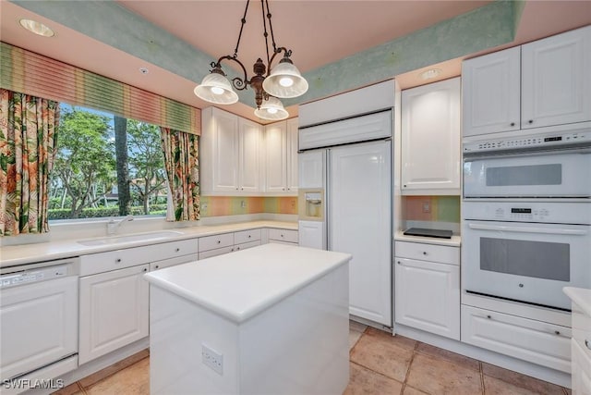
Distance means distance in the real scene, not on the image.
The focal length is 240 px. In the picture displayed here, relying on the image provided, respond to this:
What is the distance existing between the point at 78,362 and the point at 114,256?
29.4 inches

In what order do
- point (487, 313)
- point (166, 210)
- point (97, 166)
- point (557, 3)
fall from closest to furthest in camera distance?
point (557, 3) < point (487, 313) < point (97, 166) < point (166, 210)

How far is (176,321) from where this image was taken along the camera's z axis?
1110 mm

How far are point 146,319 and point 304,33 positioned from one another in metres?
2.94

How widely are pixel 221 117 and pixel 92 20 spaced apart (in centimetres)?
150

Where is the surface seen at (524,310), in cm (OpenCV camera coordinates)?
(171, 84, 181)

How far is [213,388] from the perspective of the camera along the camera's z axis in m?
0.95

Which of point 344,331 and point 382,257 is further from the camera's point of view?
point 382,257

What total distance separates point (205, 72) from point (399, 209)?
8.09 ft

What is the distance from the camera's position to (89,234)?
7.55 feet

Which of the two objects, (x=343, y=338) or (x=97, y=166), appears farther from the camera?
(x=97, y=166)

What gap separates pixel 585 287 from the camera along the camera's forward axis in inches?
64.2

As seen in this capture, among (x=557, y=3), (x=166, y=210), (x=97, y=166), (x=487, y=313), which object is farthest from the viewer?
(x=166, y=210)

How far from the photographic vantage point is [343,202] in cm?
263

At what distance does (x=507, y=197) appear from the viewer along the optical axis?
1.88m

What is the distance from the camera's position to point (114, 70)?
2158 millimetres

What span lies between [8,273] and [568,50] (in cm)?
392

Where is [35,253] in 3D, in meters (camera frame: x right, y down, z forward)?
(-1.76, 0.38, 1.65)

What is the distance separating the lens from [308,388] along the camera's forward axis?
1238 mm

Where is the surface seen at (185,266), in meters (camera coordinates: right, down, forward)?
(-0.63, 0.40, 1.39)

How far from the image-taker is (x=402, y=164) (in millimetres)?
2545

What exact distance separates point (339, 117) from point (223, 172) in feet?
5.28

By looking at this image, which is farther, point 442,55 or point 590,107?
point 442,55
